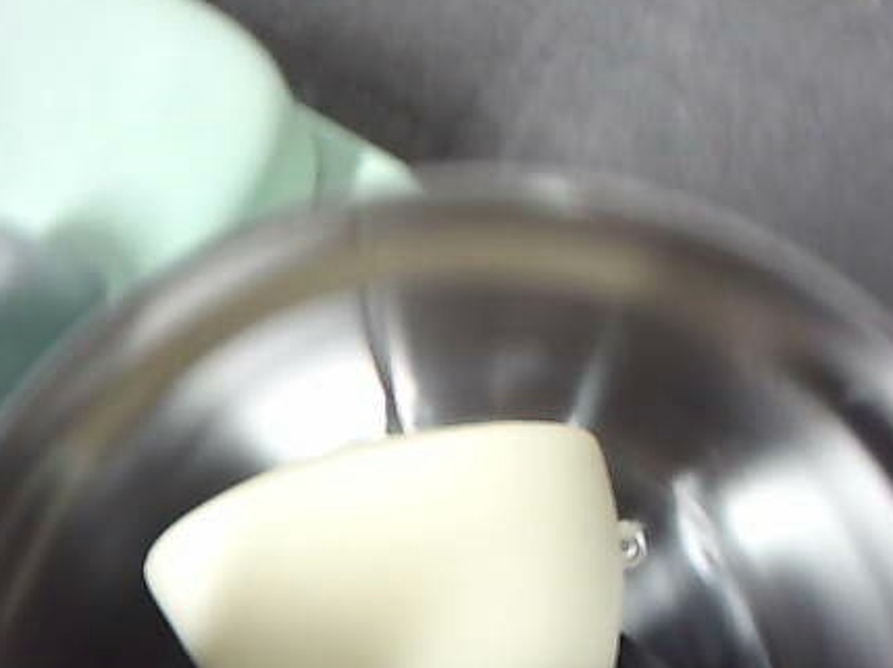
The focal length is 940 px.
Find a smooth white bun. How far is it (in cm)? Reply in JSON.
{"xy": [400, 596], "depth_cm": 10.4}
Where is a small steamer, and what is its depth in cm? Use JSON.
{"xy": [556, 252], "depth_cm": 12.7}
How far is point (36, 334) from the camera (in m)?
0.17
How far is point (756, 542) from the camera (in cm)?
14.4
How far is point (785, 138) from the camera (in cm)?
27.0
